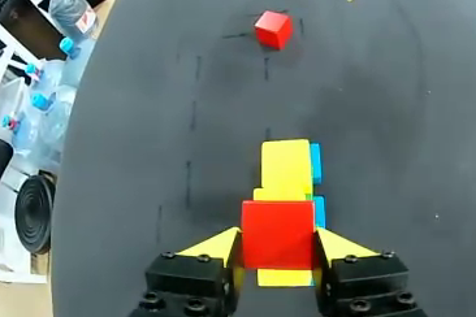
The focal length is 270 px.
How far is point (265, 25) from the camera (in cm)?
29.6
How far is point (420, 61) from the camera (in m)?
0.29
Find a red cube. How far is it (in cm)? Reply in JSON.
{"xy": [277, 234], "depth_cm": 11.7}
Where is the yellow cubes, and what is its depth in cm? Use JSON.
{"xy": [286, 165], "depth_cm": 16.8}
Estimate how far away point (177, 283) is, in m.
0.07
